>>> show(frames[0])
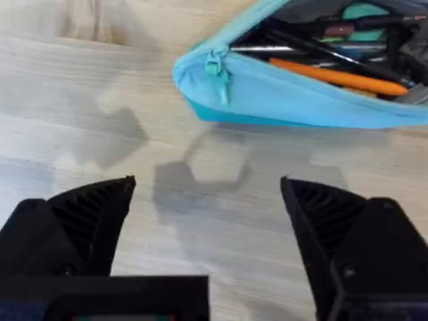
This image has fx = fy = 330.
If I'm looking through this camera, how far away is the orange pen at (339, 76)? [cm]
~27.2cm.
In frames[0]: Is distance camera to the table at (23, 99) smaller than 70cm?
Yes.
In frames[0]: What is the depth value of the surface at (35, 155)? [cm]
~35.1cm.
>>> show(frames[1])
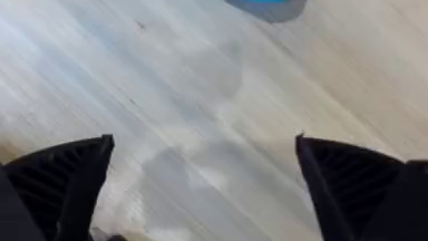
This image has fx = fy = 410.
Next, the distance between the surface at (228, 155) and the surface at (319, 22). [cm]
~16.1cm.
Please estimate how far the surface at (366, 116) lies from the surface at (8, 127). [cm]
~36.1cm.
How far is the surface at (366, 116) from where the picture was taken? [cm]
~41.2cm.
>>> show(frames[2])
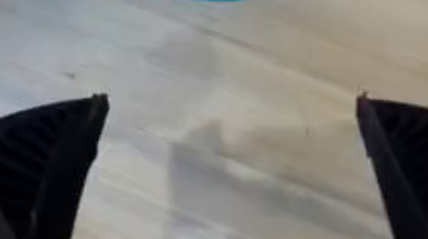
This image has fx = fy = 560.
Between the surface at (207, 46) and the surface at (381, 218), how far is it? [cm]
~20.4cm.
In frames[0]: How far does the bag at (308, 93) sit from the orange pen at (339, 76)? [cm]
~5.6cm.
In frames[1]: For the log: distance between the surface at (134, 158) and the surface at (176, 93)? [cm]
~7.9cm.
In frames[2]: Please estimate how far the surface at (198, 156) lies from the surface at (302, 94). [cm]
~10.2cm.
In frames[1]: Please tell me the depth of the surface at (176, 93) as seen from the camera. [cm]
~41.0cm.
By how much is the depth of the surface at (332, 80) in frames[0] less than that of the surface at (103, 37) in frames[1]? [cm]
13.3cm.
